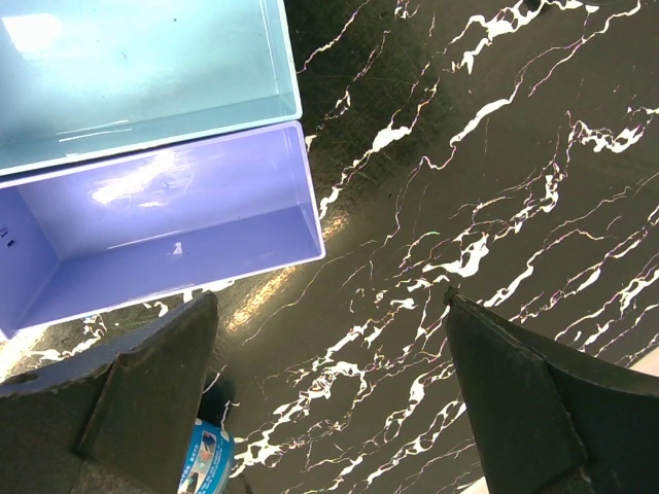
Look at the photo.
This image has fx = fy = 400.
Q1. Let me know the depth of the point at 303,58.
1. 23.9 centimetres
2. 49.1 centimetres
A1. 1.

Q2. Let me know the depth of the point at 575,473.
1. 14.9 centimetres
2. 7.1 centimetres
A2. 2.

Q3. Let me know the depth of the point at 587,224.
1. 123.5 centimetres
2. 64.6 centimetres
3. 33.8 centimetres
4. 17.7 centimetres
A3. 3.

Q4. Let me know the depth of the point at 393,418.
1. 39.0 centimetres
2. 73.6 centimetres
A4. 1.

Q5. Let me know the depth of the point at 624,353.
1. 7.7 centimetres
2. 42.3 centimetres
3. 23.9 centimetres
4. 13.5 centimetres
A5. 2.

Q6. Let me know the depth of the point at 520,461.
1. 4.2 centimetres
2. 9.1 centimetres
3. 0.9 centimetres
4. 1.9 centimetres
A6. 2.

